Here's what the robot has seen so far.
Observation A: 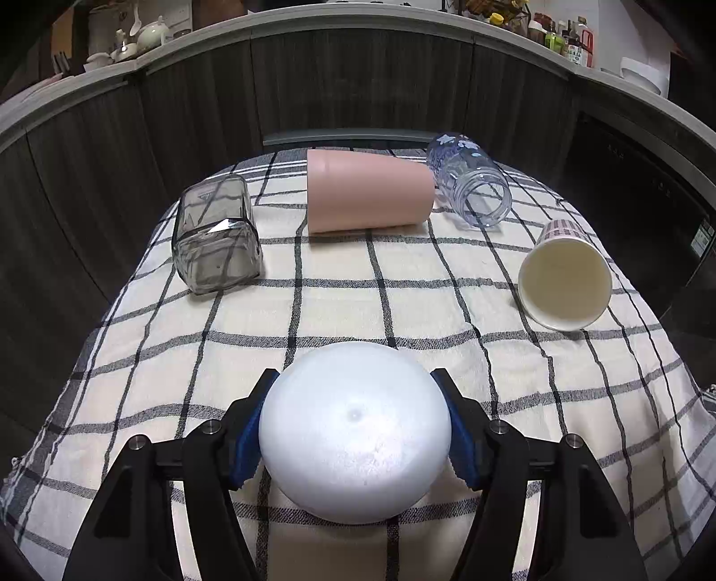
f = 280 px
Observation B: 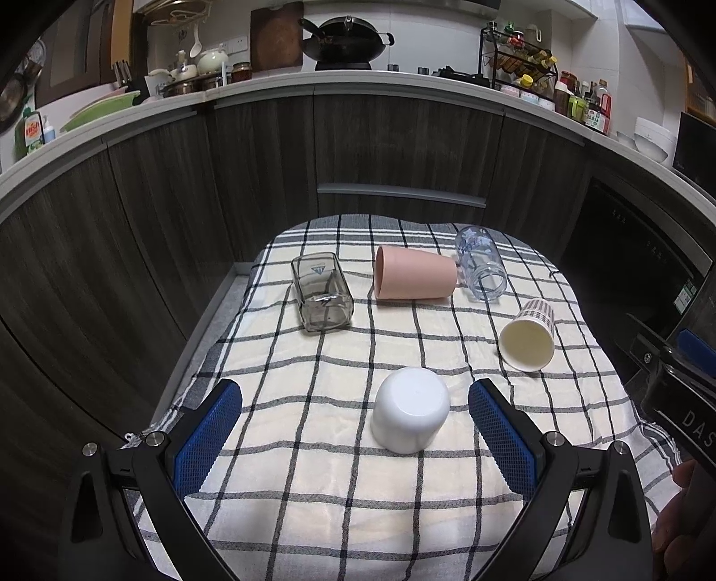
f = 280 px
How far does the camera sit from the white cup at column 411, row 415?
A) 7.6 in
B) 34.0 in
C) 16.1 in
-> A) 7.6 in
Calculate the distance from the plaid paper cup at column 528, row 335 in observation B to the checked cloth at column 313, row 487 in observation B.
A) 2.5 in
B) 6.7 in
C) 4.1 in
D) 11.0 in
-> D) 11.0 in
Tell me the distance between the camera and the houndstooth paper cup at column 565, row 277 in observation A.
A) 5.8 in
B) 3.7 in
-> A) 5.8 in
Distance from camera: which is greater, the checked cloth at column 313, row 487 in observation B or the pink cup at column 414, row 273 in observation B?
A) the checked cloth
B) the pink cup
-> B) the pink cup
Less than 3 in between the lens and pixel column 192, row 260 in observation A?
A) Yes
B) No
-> B) No
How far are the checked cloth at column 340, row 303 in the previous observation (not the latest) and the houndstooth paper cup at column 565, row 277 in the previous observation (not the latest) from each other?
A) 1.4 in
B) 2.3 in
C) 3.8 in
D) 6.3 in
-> D) 6.3 in
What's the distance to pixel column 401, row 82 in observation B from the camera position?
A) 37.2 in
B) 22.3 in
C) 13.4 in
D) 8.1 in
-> B) 22.3 in
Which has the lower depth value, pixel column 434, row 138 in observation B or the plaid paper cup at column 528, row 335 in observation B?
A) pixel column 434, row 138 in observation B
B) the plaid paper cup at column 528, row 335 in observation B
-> B) the plaid paper cup at column 528, row 335 in observation B
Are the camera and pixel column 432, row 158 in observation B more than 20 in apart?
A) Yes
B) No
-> A) Yes
